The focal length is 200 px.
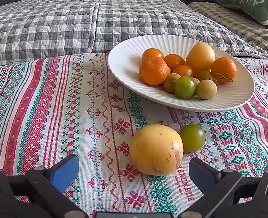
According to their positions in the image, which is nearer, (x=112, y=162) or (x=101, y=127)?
(x=112, y=162)

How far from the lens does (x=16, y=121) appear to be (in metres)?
0.20

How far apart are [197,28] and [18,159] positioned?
385 millimetres

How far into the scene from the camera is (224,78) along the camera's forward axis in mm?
249

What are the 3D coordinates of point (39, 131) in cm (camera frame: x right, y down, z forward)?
(-10.3, 2.4, 19.7)

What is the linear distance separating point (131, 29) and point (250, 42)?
302 millimetres

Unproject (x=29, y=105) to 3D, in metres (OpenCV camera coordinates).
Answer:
(-0.134, -0.005, 0.229)

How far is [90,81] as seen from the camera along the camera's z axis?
10.64 inches

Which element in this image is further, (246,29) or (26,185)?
(246,29)

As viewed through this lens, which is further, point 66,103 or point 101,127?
point 66,103

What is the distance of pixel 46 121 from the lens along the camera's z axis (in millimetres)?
211

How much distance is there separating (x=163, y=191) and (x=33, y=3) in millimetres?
663

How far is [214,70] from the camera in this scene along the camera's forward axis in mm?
258

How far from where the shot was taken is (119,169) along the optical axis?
177mm

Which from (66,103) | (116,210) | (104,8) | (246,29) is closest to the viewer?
(116,210)

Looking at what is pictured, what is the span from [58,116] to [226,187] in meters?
0.20

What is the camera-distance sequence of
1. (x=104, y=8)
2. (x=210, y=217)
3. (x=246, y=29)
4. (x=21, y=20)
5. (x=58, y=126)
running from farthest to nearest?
1. (x=246, y=29)
2. (x=104, y=8)
3. (x=21, y=20)
4. (x=58, y=126)
5. (x=210, y=217)

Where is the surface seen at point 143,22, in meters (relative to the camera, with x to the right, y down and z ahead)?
(0.018, -0.172, 0.365)

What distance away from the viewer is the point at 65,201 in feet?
0.22

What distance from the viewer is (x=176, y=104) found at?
0.616 ft

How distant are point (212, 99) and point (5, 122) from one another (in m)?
0.26

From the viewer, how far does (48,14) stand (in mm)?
349

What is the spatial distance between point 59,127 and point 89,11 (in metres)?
0.27
